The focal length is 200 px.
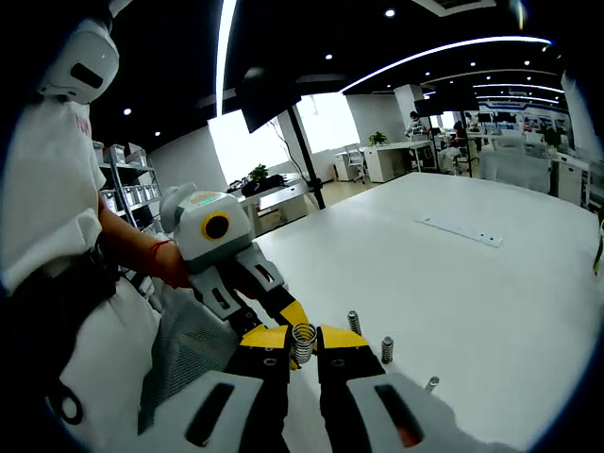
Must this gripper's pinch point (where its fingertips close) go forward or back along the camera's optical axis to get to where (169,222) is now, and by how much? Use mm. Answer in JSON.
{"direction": "forward", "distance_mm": 32}

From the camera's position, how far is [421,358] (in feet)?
0.690

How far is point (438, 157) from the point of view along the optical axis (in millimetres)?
3275

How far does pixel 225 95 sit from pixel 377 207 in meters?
4.257

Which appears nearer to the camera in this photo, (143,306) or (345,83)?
(143,306)

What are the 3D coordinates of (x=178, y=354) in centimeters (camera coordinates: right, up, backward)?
(-18.7, -17.7, -21.0)

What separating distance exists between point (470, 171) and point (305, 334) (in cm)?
330.4

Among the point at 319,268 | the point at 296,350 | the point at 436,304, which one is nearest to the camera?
the point at 296,350

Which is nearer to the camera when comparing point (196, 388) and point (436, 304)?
point (196, 388)

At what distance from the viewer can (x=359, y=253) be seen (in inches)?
20.29

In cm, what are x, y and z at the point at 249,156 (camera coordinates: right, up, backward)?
(-130.7, 182.3, -427.3)

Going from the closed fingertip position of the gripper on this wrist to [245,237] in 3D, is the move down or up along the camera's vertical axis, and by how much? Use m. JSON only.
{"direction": "up", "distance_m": 0.059}

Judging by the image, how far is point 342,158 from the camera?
465.5 centimetres

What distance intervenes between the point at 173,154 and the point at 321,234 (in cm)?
474.0

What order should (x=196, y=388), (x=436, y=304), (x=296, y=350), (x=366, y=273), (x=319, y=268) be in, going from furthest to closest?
1. (x=319, y=268)
2. (x=366, y=273)
3. (x=436, y=304)
4. (x=296, y=350)
5. (x=196, y=388)

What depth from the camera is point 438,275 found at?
0.341 m

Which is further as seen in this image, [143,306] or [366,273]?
[366,273]

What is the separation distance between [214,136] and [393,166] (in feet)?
13.243

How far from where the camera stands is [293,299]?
0.568 ft

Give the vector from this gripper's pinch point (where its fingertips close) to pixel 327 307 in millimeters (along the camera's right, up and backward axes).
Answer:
(38, -83, -251)

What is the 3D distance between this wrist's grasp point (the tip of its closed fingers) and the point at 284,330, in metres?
0.031

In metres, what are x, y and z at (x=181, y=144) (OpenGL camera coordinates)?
(-2.912, 2.102, -3.679)

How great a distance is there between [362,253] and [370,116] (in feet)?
19.897

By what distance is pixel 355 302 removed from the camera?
0.364 metres

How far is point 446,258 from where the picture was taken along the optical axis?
0.373m

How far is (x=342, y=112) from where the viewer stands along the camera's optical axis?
4.788 metres

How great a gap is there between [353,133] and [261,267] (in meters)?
5.836
